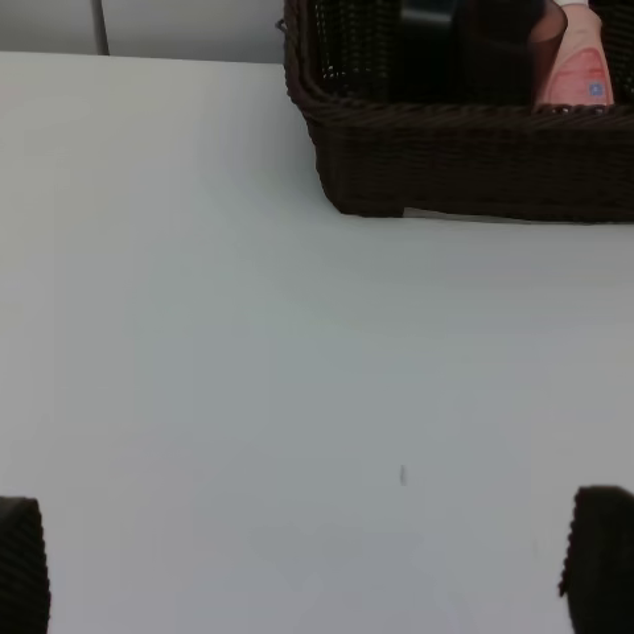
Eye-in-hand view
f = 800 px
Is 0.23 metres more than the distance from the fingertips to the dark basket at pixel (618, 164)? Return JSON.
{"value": false}
